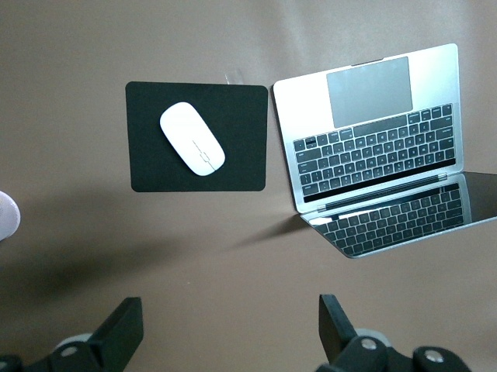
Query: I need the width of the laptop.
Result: I'd say 301 millimeters.
